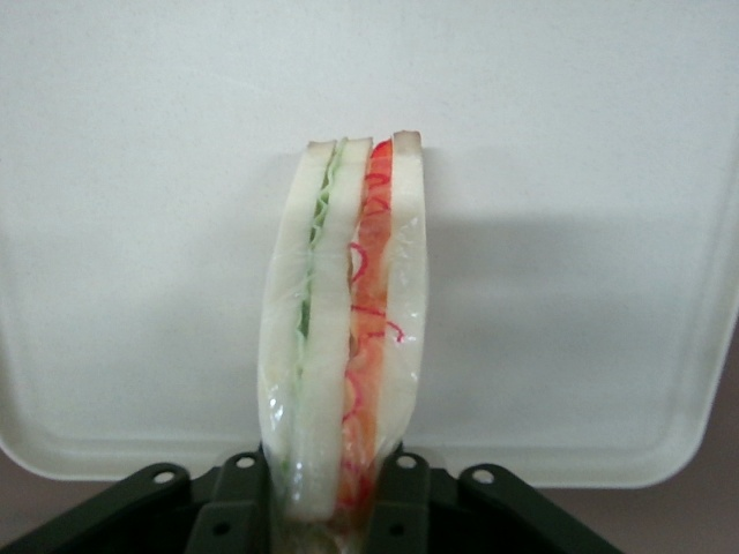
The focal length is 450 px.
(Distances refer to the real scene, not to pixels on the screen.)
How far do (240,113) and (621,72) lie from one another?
167 millimetres

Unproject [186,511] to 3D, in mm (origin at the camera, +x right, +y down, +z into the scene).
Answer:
(-44, 54, 106)

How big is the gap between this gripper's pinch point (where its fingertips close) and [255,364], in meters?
0.09

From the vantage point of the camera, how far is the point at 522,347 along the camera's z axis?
23.1 cm

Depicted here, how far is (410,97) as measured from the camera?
0.640 feet

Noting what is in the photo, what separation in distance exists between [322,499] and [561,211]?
166mm

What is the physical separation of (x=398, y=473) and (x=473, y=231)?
0.13m

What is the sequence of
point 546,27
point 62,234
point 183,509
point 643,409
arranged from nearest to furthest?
point 183,509
point 546,27
point 62,234
point 643,409

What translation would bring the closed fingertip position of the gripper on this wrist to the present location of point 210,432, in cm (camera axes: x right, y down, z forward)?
(-7.7, 3.0, 8.3)

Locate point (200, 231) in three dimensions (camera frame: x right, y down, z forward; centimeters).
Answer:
(-8.2, -2.5, 21.3)

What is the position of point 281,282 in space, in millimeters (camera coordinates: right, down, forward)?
(-26, 0, 129)

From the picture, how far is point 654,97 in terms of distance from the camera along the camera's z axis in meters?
0.20

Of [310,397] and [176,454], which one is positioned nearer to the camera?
[310,397]

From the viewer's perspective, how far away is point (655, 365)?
9.22 inches

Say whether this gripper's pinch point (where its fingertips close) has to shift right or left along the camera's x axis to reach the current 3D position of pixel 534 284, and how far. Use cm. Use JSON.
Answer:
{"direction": "right", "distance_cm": 9.2}

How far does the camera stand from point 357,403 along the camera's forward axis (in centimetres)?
11.8

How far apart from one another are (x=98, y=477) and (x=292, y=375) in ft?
0.67

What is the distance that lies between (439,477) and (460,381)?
12.2cm

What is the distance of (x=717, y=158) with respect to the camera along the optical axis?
0.20 meters

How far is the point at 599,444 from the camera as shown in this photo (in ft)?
0.82

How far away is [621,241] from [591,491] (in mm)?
146

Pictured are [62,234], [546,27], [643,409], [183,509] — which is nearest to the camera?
[183,509]

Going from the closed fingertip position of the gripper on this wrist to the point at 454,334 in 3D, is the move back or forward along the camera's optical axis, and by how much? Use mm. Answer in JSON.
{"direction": "forward", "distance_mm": 65}

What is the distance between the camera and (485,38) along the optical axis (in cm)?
18.8

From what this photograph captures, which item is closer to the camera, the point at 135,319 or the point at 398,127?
the point at 398,127

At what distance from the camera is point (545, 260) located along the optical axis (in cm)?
21.7
